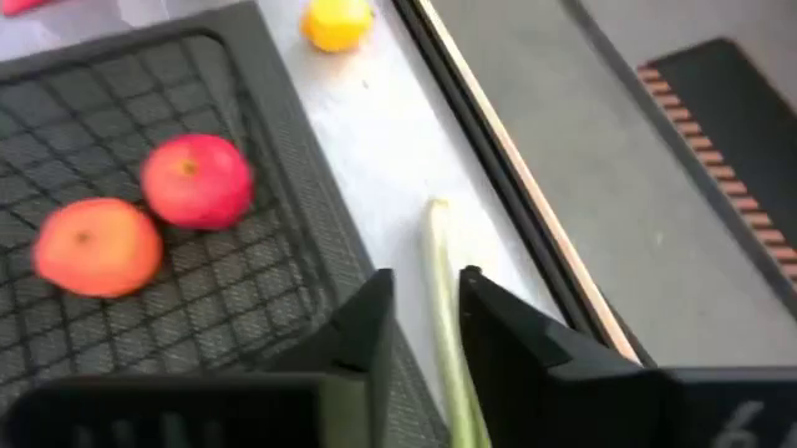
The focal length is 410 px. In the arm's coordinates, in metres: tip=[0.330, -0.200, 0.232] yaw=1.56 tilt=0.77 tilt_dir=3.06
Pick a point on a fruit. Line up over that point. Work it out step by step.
Fruit: at (97, 249)
Going straight down, the gripper lands at: (392, 358)
Offset right in the picture ≈ -0.206 m
Offset up in the picture ≈ 0.064 m
Picture right, in the arm's axes = (cos(yaw), sin(yaw)) = (cos(1.56), sin(1.56)) = (0.011, 1.000)
Picture up, in the arm's axes = (-sin(yaw), cos(yaw)) = (-1.000, 0.011)
Move = offset right × picture right + offset up × picture up = -0.206 × (0.011, 1.000) + 0.064 × (-1.000, 0.011) = (-0.066, -0.205) m
Target = tip + move = (0.330, -0.200) + (-0.066, -0.205) = (0.264, -0.405) m
Distance to move = √((-0.066)² + (-0.205)²) = 0.215 m
Lined up before moving (within 0.02 m)? 0.215 ≥ 0.02, so no
